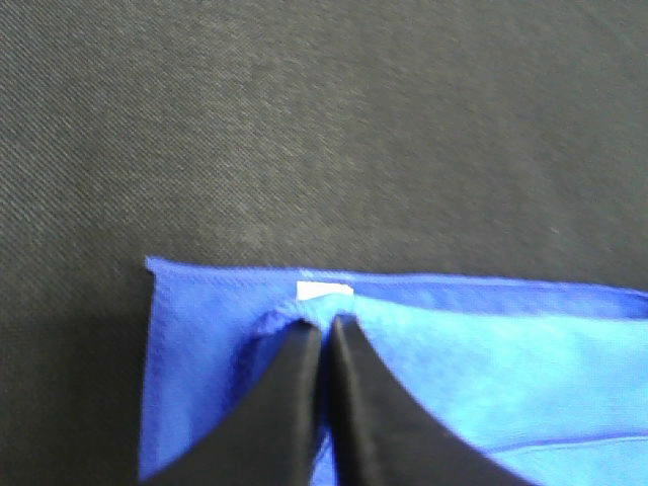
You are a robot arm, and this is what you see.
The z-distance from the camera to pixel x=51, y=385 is 153 millimeters.
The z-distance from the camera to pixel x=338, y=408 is 91 millimeters.
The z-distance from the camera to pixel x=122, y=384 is 161 millimeters.
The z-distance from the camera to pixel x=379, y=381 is 87 millimeters.
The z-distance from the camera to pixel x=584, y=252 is 294 millimeters.
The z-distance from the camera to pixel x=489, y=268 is 254 millimeters.
